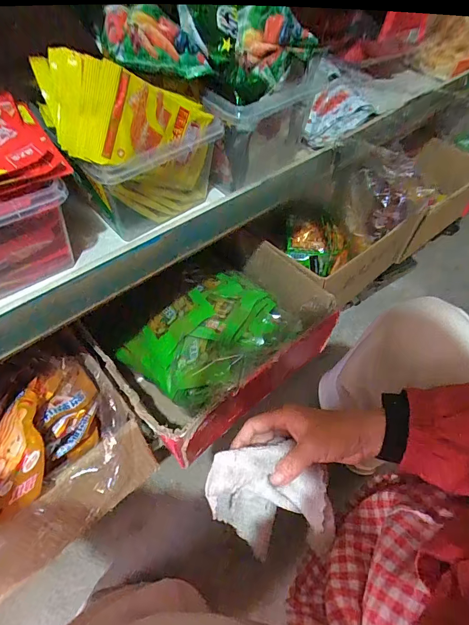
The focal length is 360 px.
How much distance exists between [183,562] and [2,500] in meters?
0.383

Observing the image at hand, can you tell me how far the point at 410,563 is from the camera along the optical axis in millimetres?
299

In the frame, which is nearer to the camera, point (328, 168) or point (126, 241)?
point (126, 241)

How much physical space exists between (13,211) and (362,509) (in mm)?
454

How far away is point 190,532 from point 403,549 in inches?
18.48

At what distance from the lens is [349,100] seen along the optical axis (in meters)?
0.553

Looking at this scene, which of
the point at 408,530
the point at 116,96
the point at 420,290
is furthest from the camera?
the point at 420,290

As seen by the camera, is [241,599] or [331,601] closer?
[331,601]

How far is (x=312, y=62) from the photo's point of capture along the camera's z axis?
40.7 centimetres

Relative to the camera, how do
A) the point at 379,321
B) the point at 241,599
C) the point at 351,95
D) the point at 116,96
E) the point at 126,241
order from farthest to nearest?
the point at 241,599
the point at 351,95
the point at 379,321
the point at 126,241
the point at 116,96

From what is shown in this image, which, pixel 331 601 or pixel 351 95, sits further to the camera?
pixel 351 95

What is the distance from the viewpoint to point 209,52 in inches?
13.60

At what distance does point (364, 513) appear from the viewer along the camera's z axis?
15.60 inches

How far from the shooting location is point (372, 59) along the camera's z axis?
1.988 ft

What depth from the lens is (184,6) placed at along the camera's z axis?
1.115 feet

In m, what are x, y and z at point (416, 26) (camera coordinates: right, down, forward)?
(0.307, -0.481, 0.605)

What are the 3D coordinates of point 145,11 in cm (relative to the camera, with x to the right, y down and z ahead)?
(-8.1, -27.4, 32.7)

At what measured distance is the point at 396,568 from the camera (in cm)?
30.0

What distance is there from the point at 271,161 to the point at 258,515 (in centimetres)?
42.4

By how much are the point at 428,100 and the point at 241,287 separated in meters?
0.453

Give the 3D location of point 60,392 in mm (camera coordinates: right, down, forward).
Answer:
(-234, 108, 484)

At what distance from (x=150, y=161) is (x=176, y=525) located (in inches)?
24.95

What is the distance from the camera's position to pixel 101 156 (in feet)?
1.024
